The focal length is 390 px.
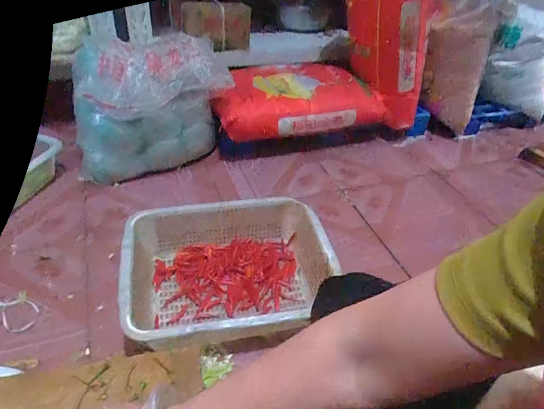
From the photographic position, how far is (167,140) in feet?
4.078

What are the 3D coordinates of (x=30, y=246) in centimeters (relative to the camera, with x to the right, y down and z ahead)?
(-66.2, 11.4, 106.5)

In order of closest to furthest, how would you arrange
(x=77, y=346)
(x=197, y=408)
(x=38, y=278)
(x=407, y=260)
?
(x=197, y=408)
(x=77, y=346)
(x=38, y=278)
(x=407, y=260)

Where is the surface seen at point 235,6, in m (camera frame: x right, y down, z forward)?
(-0.137, -0.734, 1.447)

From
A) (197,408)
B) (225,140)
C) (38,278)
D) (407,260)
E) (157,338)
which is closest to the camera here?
(197,408)

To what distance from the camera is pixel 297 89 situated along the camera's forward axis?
147.0 cm

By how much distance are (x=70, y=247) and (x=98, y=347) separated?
31.7 centimetres

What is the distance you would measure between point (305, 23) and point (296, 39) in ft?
0.603

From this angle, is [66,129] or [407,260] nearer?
[407,260]

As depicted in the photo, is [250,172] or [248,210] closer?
[248,210]

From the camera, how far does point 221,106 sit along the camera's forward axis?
1.270m

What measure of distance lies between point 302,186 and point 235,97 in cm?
36.6

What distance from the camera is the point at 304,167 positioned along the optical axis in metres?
1.365

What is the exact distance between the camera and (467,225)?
1074mm

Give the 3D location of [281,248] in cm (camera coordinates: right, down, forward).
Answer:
(2.7, 12.4, 110.4)

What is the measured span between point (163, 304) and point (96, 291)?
186 millimetres

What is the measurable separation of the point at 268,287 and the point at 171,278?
0.832ft

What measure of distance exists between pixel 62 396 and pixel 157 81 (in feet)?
2.933

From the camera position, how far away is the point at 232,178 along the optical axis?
55.23 inches

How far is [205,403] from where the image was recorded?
365 millimetres

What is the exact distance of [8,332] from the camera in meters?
0.893

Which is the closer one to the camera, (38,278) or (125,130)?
(38,278)

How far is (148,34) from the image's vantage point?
4.678ft
